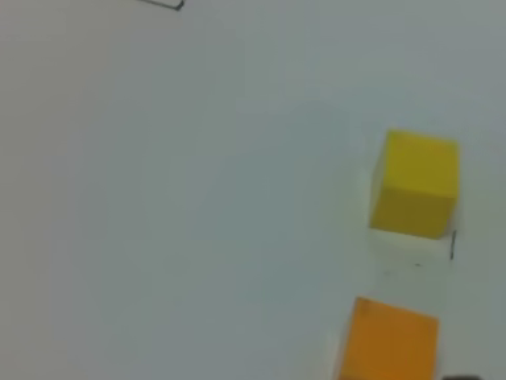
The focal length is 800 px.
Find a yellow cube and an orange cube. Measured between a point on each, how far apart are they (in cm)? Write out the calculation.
Yellow cube: at (414, 181), depth ≈ 41.8 cm
Orange cube: at (385, 360), depth ≈ 35.5 cm
Difference across the image ≈ 8.5 cm
Depth difference = 41.8 - 35.5 = 6.3 cm
Distance = √(difference across the image² + depth difference²) = √(8.5² + 6.3²) = 10.6 cm
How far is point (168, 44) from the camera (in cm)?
50.8
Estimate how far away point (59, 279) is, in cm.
39.4
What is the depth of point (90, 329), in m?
0.38
